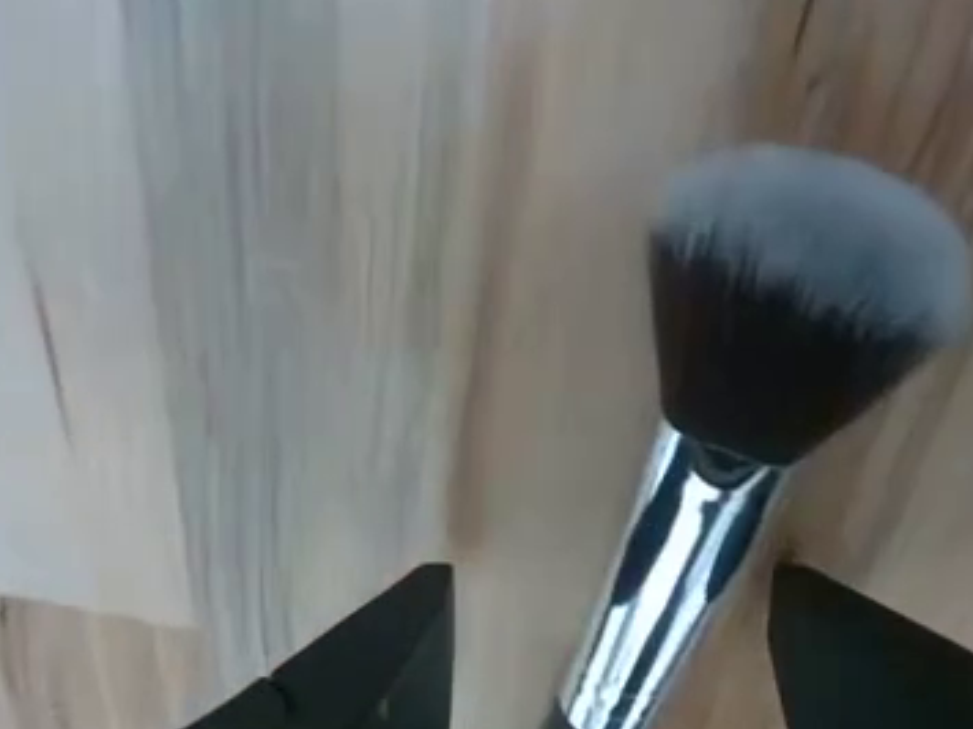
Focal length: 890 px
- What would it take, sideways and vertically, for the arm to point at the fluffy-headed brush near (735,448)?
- 0.4 inches right; 0.9 inches up
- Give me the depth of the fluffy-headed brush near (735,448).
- 3.7 inches
